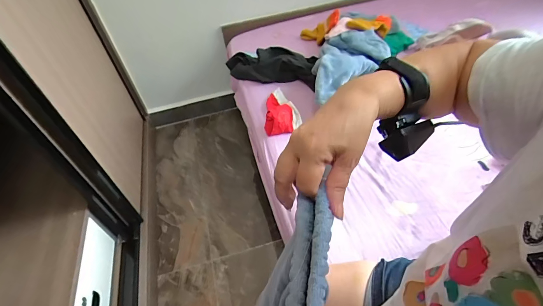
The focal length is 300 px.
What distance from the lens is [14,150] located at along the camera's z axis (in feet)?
3.477

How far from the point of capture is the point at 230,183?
130.7 centimetres

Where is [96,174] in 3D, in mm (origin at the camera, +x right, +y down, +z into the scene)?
(-489, 61, 853)

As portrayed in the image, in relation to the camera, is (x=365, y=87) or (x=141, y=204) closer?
(x=365, y=87)

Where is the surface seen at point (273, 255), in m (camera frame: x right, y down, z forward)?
(0.006, 0.354, 1.053)

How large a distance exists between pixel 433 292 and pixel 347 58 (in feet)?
2.563

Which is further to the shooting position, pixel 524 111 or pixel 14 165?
pixel 14 165

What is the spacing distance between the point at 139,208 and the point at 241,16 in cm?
85.2

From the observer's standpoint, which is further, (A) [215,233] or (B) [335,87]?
(A) [215,233]

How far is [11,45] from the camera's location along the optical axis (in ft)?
2.233

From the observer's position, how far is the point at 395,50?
1.084 metres

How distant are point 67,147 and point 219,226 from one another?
1.920 feet

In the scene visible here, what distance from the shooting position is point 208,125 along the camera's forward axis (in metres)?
1.546

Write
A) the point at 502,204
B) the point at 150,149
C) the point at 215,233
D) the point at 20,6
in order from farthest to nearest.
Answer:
the point at 150,149 > the point at 215,233 > the point at 20,6 > the point at 502,204

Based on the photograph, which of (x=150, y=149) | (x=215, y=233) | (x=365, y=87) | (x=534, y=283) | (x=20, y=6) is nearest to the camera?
(x=534, y=283)

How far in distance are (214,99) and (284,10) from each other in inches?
21.63

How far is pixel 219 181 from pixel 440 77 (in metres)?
1.079

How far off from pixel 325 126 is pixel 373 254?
450 millimetres

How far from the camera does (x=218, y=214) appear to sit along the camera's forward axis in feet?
3.926

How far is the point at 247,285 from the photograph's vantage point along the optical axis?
39.30 inches

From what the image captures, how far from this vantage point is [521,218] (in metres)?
0.224

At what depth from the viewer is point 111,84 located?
117.5 centimetres

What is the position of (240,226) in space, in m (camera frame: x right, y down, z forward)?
(-0.119, 0.280, 1.158)
